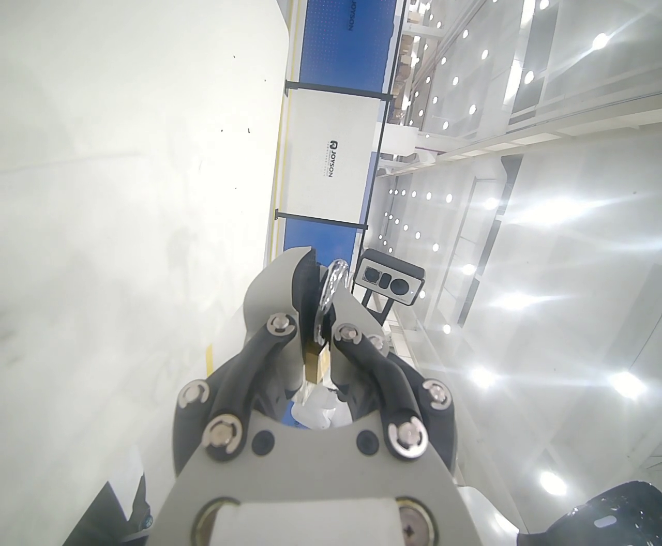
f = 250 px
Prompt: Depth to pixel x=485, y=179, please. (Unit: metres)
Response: 4.283 metres

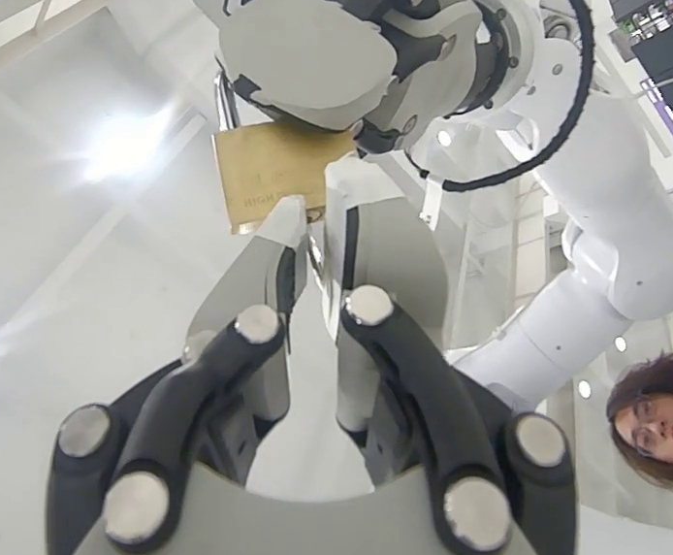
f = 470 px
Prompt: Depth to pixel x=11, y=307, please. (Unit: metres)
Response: 2.419 metres

